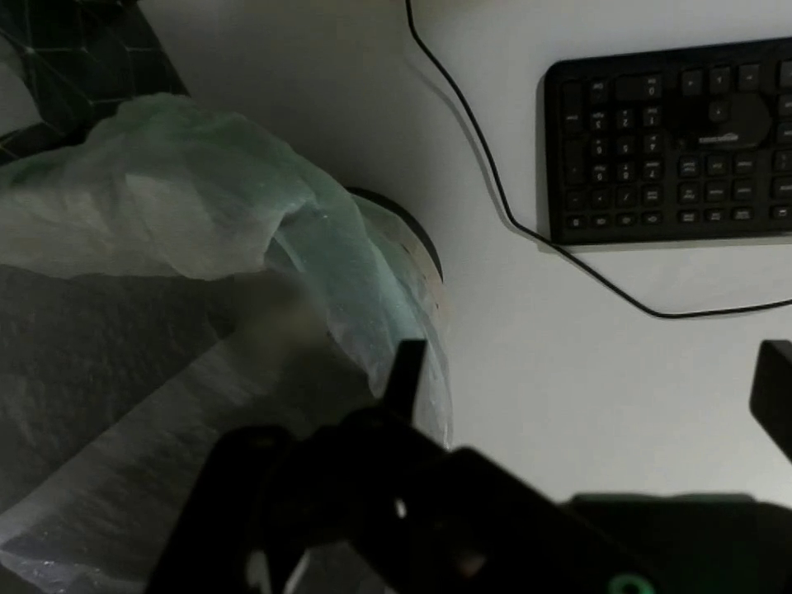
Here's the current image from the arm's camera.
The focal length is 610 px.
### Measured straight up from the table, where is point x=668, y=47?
0.0 cm.

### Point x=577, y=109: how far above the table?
1.5 cm.

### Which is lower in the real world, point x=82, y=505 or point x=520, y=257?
Point x=520, y=257.

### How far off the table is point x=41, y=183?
27.1 cm.

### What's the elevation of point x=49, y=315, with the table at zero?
20.9 cm.

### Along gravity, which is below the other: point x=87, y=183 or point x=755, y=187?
Point x=755, y=187.

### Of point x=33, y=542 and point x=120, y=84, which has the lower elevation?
Point x=120, y=84.

